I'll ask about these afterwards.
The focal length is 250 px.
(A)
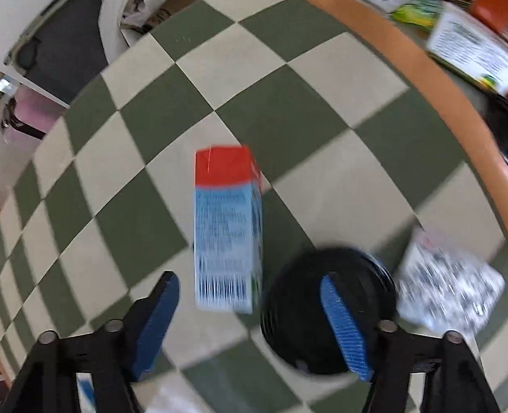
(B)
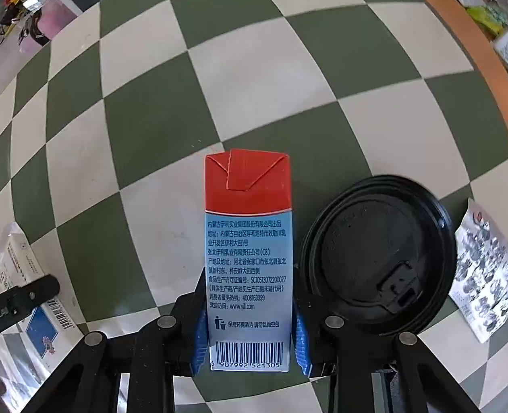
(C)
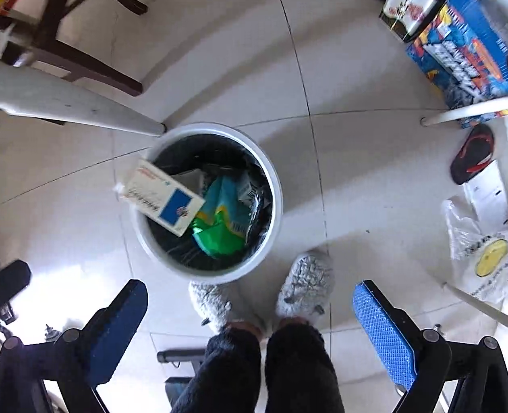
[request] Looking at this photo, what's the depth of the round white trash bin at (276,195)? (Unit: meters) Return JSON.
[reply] {"value_m": 0.342}
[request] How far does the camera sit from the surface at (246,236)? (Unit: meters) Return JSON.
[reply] {"value_m": 0.401}
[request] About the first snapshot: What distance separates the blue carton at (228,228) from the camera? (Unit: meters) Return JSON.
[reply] {"value_m": 0.131}
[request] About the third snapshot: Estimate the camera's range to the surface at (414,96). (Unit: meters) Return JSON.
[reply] {"value_m": 0.521}
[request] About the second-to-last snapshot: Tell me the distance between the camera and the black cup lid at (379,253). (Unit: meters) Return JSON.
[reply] {"value_m": 0.137}
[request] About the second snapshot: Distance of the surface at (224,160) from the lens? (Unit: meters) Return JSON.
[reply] {"value_m": 0.091}
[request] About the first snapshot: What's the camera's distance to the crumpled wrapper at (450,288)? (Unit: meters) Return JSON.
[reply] {"value_m": 0.142}
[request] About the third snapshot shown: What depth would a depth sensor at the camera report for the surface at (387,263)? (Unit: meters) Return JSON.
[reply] {"value_m": 0.575}
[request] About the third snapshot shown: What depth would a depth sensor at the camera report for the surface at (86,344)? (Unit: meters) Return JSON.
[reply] {"value_m": 0.064}
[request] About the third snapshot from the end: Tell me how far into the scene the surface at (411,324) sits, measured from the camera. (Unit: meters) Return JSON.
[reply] {"value_m": 0.144}
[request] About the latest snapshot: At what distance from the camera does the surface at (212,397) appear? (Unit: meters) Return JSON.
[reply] {"value_m": 0.307}
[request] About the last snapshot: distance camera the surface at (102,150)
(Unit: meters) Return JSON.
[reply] {"value_m": 0.680}
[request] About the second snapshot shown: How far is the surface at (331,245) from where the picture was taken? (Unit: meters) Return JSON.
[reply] {"value_m": 0.140}
